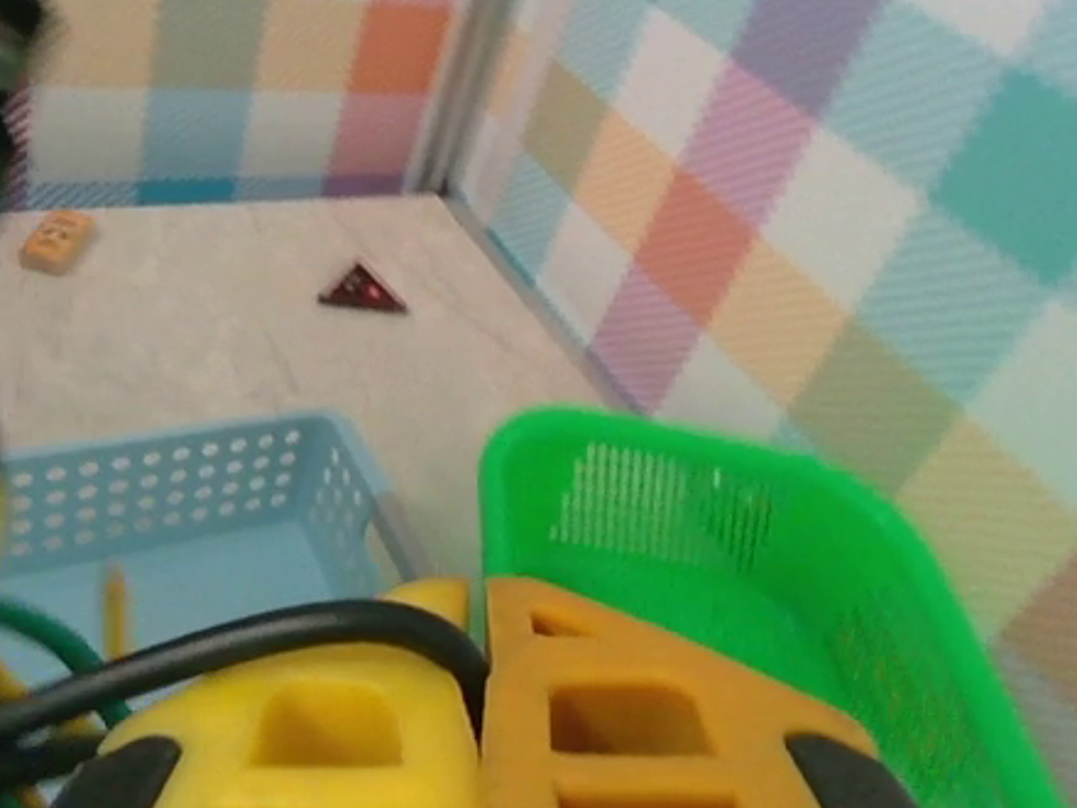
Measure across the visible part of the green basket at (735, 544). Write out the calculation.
True span ≈ 29.1 cm
Opposite edges: (504, 428), (1029, 738)
Span in pixels = √((1029 − 504)² + (738 − 428)²) = 610 px
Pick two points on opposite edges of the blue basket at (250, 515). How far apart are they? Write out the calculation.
True span ≈ 19.3 cm
Opposite edges: (0, 561), (394, 503)
Span in pixels = √((394 − 0)² + (561 − 503)²) = 398 px
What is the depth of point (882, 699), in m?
0.53
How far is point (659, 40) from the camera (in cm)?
71.6
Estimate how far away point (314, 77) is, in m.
0.84
